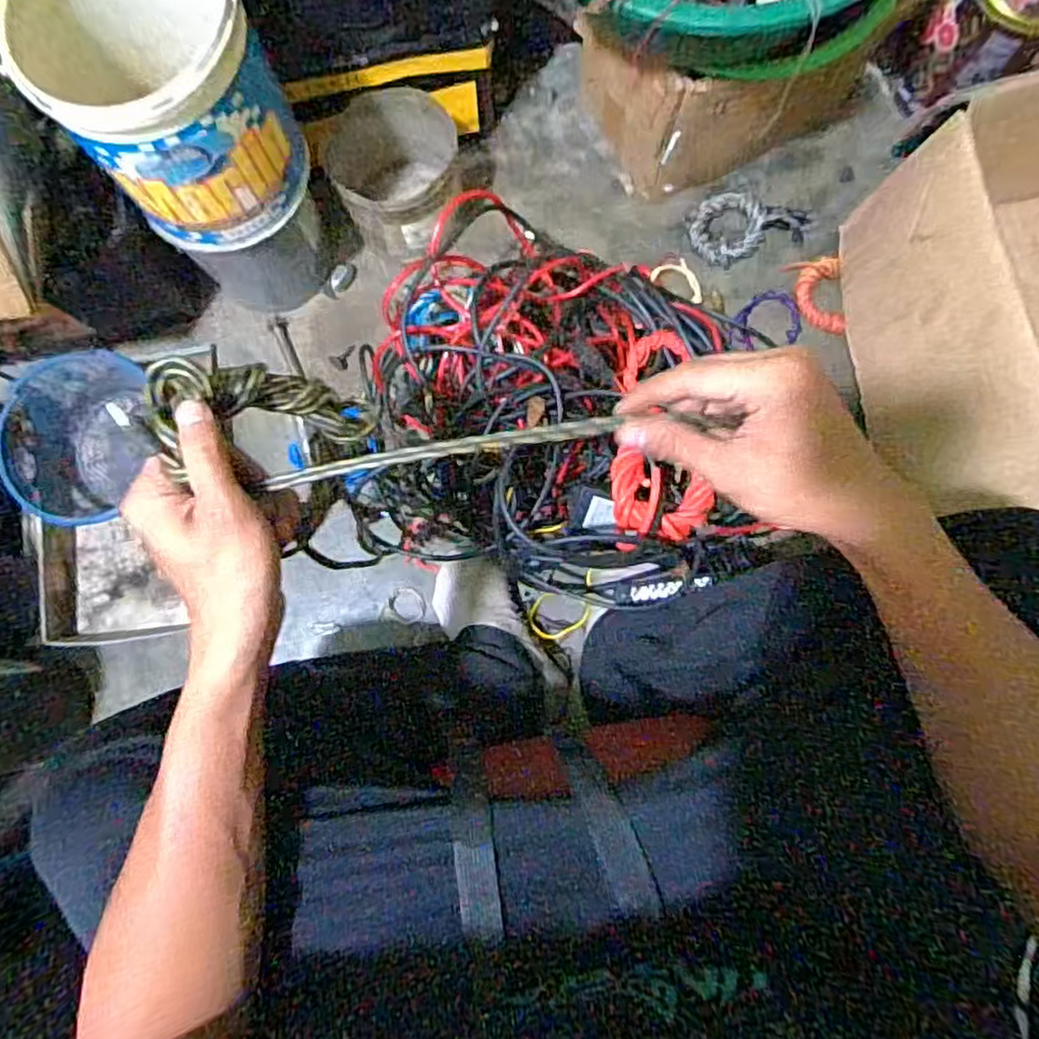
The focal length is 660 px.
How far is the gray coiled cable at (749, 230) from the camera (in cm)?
80.0
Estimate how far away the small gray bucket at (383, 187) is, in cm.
77.9
